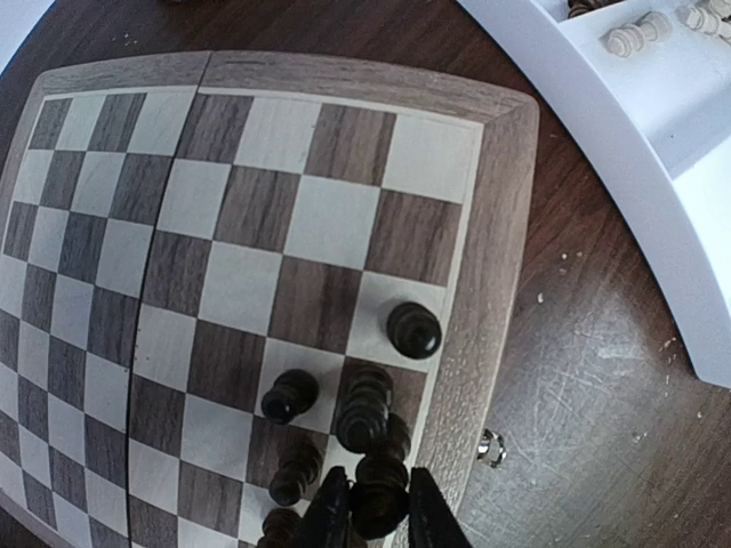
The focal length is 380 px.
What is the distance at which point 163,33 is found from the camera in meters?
0.172

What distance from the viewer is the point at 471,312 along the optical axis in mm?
133

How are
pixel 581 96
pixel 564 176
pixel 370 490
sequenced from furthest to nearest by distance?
pixel 564 176
pixel 581 96
pixel 370 490

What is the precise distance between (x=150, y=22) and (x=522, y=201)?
240 millimetres

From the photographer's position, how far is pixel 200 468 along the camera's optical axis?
135 millimetres

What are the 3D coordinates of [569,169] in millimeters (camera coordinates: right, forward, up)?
(89, 156, 53)

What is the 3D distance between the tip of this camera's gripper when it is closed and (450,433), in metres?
0.047

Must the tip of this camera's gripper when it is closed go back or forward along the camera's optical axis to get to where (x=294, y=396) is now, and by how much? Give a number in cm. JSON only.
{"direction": "forward", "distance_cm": 1.7}

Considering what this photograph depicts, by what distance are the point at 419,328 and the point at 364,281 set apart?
0.045m

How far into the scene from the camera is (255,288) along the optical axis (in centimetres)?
13.7

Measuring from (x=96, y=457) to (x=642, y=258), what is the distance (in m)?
0.277

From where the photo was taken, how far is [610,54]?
0.496 ft

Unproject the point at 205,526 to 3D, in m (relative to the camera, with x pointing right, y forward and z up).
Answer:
(-0.075, 0.134, -0.105)

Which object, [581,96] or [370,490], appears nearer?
[370,490]

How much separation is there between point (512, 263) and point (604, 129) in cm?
7.1

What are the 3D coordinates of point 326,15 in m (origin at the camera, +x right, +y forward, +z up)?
(-0.026, 0.166, 0.141)

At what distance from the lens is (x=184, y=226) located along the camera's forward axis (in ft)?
0.456

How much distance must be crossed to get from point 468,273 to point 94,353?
0.537 ft

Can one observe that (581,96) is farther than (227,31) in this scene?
No

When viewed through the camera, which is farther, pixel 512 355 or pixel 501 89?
pixel 512 355

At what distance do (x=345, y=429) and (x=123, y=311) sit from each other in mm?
114

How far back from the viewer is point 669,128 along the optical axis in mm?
149

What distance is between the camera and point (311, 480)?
125 millimetres

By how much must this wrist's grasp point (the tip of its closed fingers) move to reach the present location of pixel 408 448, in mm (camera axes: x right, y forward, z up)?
(10, 30, -2)

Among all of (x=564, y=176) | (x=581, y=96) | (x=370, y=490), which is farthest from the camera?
(x=564, y=176)

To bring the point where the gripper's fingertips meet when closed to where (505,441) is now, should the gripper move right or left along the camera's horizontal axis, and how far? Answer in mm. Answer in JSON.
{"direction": "right", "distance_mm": 56}

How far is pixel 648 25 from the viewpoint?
0.139 m
